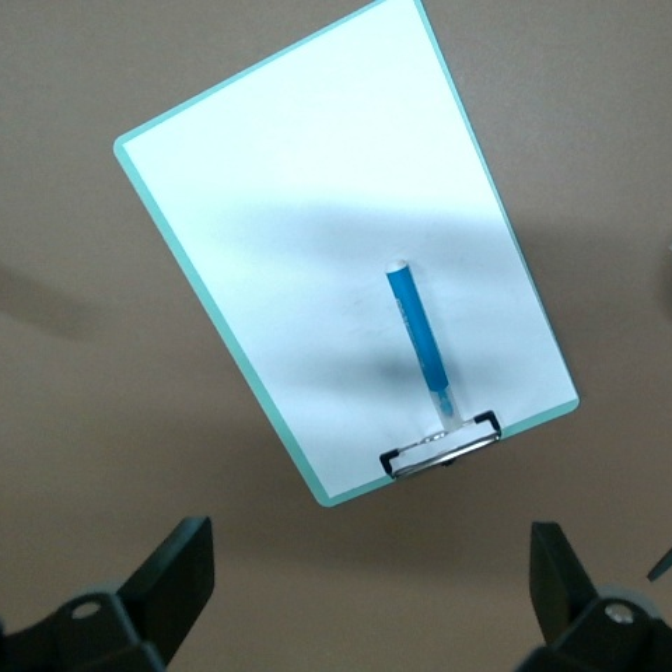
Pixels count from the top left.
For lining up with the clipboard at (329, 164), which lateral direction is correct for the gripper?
left
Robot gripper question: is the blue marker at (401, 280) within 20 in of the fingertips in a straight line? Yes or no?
yes
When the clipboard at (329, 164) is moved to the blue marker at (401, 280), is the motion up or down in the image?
down
